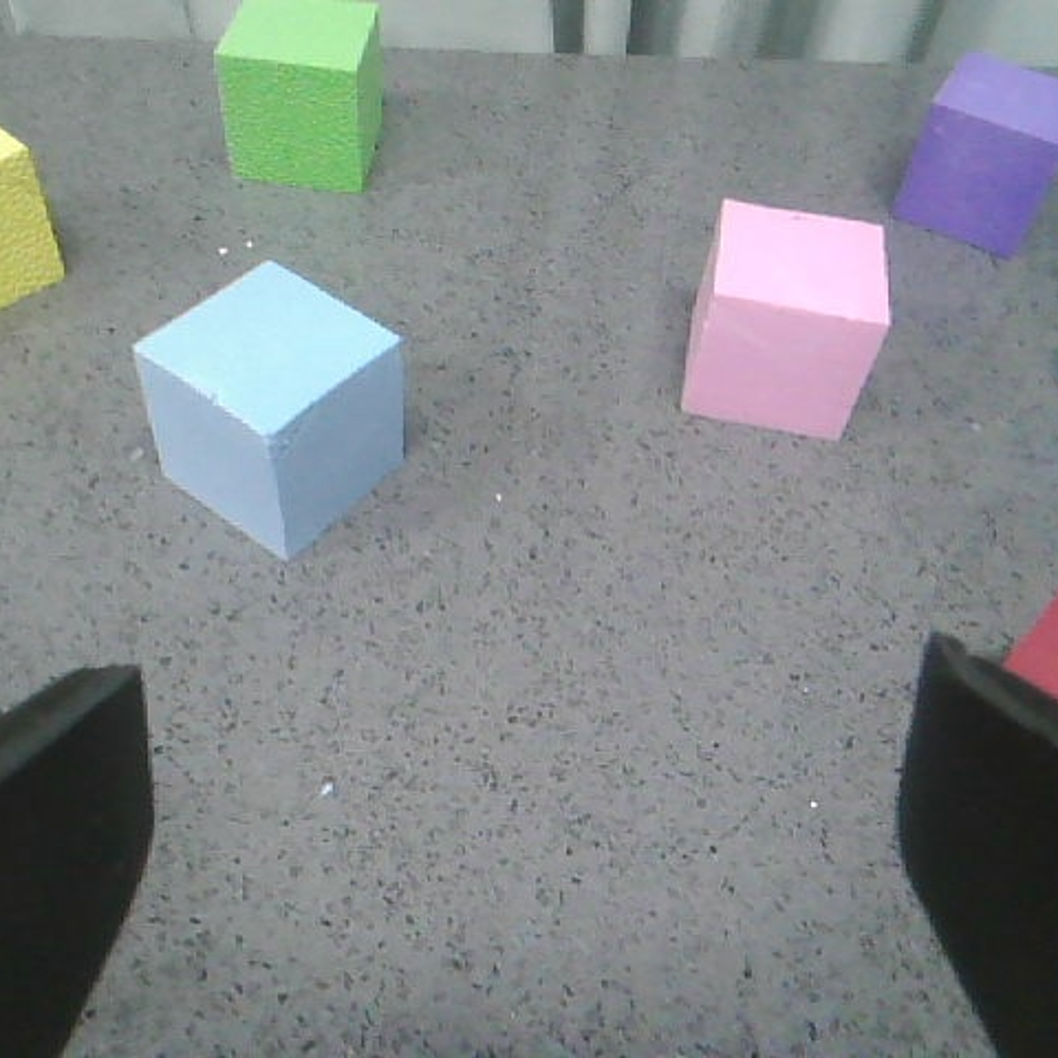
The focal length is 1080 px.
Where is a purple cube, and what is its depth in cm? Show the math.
Position in the image: (1001, 120)
Endpoints: (925, 127), (1055, 176)
Apparent size = √((1055 − 925)² + (176 − 127)²) = 139 px
Actual size ≈ 5.9 cm
Distance from the camera = focal length × actual size / apparent size = 1080 × 5.9 / 139 = 45.8 cm
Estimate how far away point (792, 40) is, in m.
0.637
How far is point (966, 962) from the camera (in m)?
0.090
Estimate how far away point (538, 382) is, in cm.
42.9
